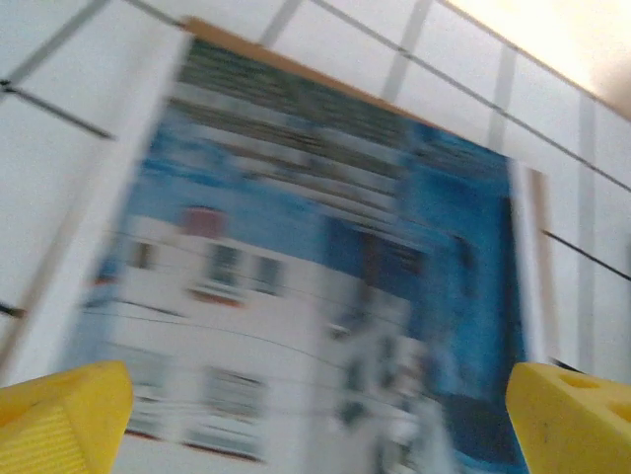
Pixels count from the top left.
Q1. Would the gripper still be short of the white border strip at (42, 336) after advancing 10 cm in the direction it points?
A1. no

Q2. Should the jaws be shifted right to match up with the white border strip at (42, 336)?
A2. no

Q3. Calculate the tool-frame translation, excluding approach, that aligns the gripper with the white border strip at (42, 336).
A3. 12.2 cm to the left, then 4.3 cm down

